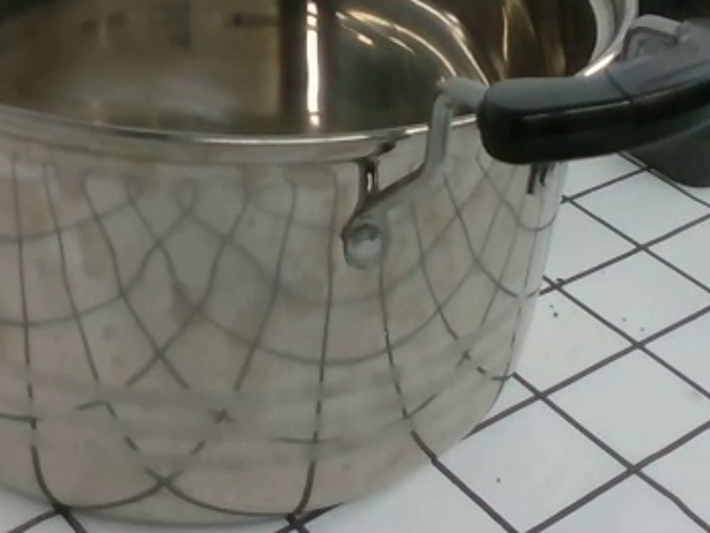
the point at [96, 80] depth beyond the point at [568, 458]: 0.090 m.
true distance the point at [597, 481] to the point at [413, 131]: 0.152 m.
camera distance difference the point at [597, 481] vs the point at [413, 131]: 0.105 m.
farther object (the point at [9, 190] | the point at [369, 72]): The point at [369, 72].
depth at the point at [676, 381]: 0.401 m.
